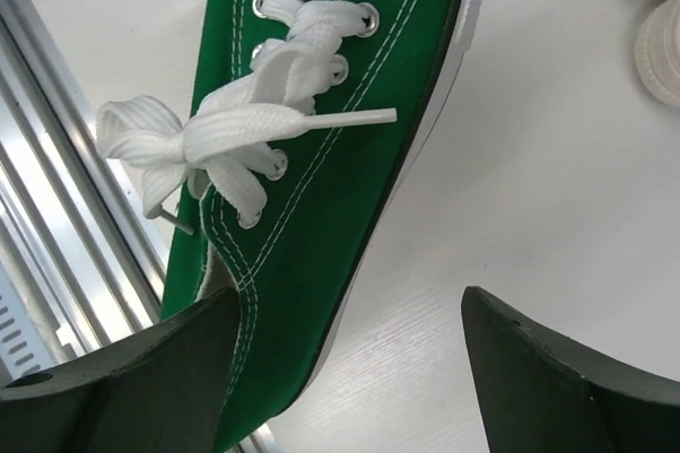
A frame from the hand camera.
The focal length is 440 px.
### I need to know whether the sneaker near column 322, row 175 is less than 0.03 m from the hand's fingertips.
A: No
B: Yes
A

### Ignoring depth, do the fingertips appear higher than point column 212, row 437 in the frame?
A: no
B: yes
B

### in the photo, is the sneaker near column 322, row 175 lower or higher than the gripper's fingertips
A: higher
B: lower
A

